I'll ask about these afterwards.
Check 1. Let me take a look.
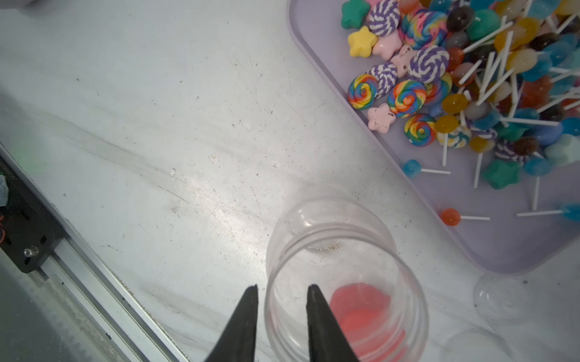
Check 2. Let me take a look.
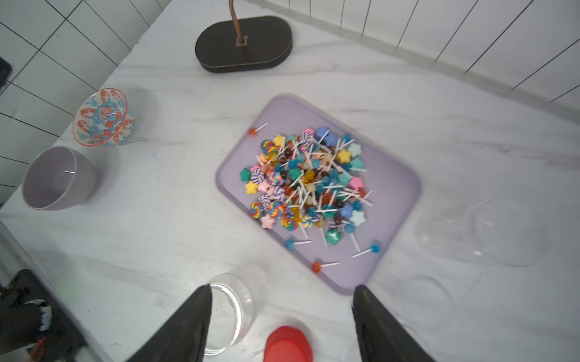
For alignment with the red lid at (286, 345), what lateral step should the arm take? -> 6 mm to the right
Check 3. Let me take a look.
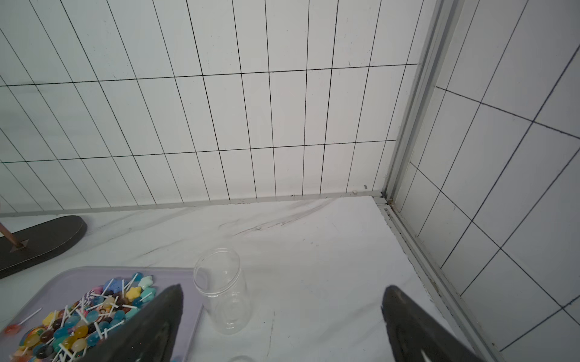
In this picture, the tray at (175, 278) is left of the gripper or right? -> Left
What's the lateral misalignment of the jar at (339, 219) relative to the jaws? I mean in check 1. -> 55 mm to the right
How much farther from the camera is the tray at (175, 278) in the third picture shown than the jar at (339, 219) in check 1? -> 192 mm
